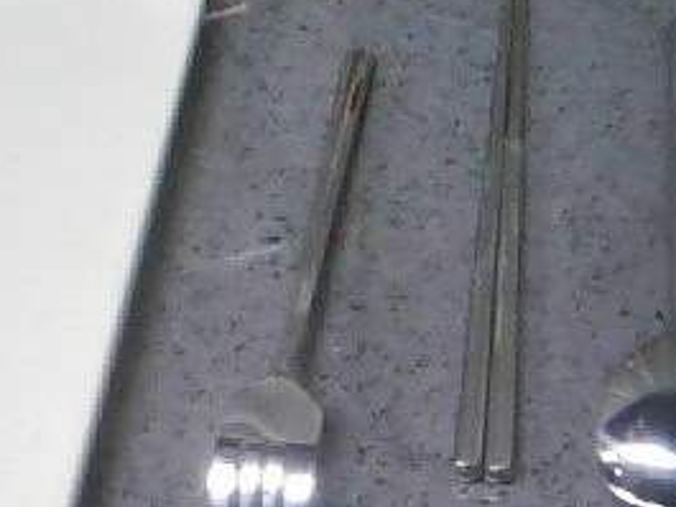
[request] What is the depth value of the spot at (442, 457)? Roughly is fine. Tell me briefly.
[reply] The z-distance from the camera to the spot at (442, 457) is 29 cm.
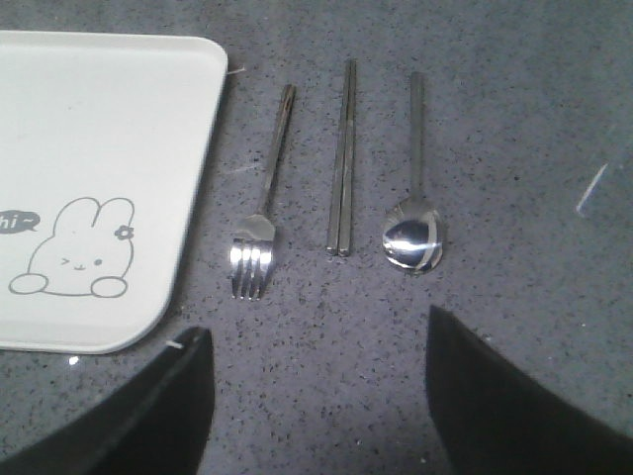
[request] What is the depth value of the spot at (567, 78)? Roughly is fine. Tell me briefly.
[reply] The z-distance from the camera to the spot at (567, 78) is 38 cm.
